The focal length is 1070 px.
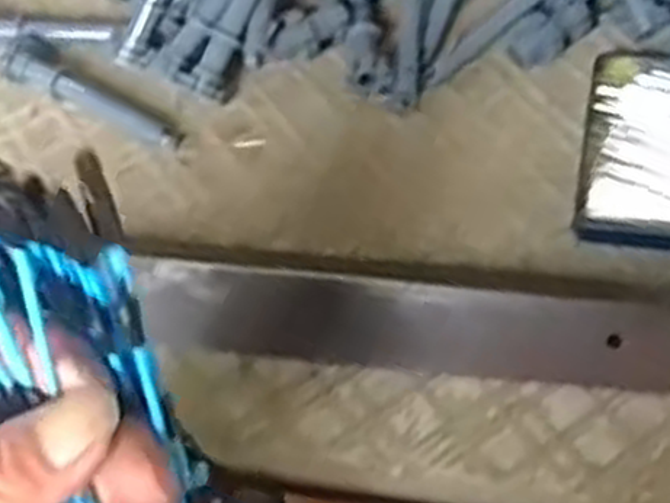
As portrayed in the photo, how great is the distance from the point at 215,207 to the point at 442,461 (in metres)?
0.16

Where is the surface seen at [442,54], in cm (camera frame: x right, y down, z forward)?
(5.0, -9.0, 49.8)

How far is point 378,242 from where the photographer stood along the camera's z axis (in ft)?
1.49

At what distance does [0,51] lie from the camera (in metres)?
0.53

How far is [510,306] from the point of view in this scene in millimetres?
414

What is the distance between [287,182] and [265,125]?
33 millimetres

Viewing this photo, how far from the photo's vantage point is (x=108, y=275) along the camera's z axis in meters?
0.25

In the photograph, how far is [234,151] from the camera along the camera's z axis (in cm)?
49.3

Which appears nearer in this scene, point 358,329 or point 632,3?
point 358,329

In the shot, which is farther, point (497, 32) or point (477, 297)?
point (497, 32)

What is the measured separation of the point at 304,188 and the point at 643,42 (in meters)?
0.17

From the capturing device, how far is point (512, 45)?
0.49m

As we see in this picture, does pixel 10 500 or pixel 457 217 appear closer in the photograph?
pixel 10 500

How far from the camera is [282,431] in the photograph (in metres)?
0.42

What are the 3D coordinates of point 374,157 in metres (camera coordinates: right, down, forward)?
(0.018, -0.041, 0.478)

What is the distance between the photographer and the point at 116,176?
0.49 metres

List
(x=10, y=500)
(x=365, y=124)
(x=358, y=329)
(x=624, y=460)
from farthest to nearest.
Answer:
1. (x=365, y=124)
2. (x=358, y=329)
3. (x=624, y=460)
4. (x=10, y=500)

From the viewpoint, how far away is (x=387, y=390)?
16.57 inches

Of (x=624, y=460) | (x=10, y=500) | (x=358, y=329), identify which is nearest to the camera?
(x=10, y=500)

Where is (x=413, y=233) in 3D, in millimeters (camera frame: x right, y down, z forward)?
(33, -8, 454)

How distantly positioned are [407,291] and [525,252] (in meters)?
0.05

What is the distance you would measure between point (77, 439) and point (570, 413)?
0.697 ft

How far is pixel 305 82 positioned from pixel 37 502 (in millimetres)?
298
